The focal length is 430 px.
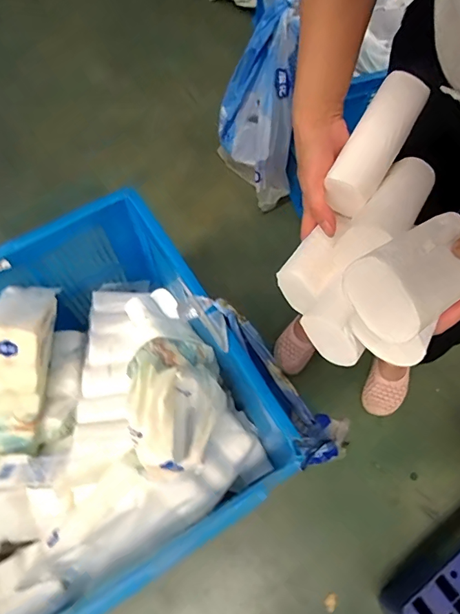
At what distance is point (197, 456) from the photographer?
597mm

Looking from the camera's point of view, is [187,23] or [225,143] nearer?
[225,143]

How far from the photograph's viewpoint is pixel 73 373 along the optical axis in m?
0.876

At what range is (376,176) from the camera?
16.02 inches

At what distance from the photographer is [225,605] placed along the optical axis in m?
0.928

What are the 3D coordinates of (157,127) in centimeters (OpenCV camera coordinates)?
(-26.0, -64.1, 154.5)

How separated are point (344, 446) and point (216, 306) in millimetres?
571

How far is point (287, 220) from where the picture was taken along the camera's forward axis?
4.258 feet

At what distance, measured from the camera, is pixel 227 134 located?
1.280m

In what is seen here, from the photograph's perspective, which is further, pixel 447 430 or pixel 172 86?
pixel 172 86

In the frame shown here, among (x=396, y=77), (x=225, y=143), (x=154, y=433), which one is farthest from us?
(x=225, y=143)

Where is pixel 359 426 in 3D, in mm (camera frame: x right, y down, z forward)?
(319, 294, 1063)

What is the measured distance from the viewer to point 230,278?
1.271 metres

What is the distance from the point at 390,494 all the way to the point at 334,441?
0.567ft

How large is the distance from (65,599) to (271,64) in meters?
1.154

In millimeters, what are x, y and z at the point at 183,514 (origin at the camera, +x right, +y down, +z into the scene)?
(-75, 335, 697)

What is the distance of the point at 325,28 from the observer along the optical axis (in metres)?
0.379

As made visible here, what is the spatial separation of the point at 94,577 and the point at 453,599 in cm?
63.8

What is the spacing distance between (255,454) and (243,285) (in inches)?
22.58

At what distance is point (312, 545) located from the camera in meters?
0.958

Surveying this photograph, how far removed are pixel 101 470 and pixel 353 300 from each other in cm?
52.2

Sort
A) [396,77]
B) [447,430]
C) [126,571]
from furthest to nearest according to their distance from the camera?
1. [447,430]
2. [126,571]
3. [396,77]

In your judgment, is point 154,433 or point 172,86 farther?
point 172,86
